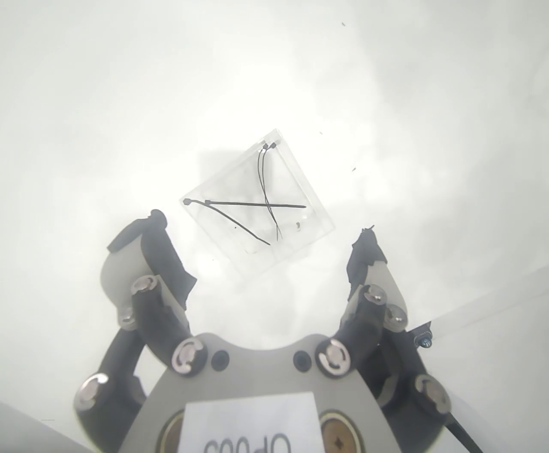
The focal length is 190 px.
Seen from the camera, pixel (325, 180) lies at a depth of 188 mm.
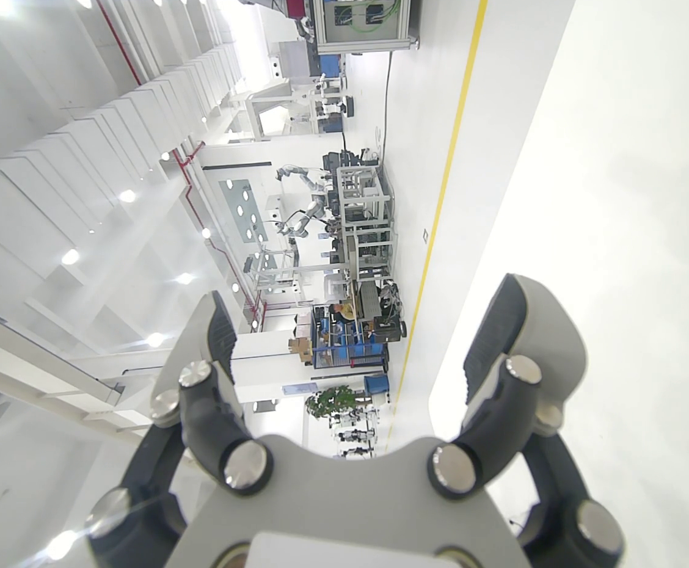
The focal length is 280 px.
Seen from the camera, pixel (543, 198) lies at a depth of 278 mm.
